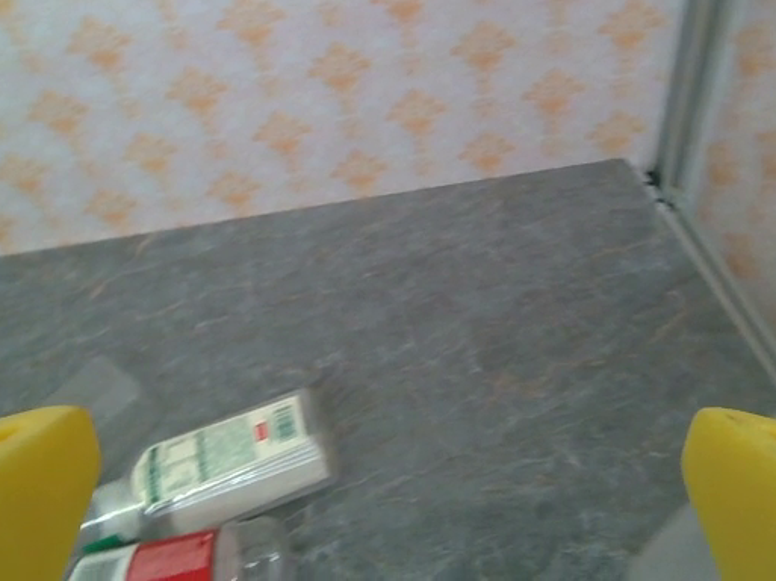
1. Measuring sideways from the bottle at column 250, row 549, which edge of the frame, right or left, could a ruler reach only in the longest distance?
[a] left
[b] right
[b]
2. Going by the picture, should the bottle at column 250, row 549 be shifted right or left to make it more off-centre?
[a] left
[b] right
[a]
